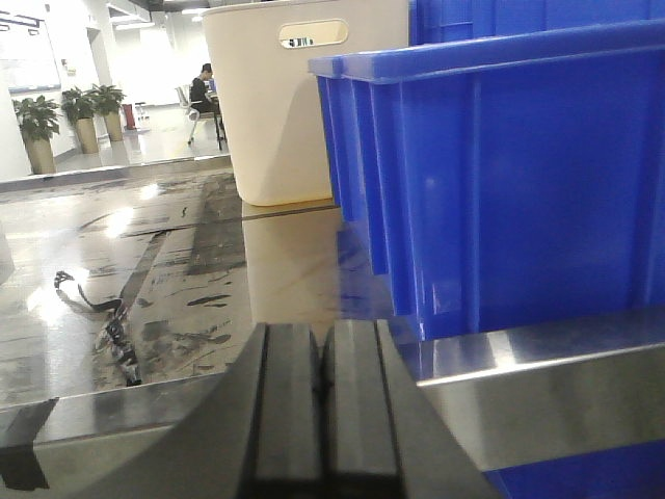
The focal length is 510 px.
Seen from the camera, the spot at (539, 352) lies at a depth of 26.4 cm.
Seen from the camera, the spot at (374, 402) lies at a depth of 8.5 cm.
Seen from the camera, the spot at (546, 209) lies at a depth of 27.5 cm.
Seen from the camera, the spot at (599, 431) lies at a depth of 26.6 cm.
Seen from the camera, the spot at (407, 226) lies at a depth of 29.1 cm.
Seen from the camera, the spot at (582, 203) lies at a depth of 27.6 cm.
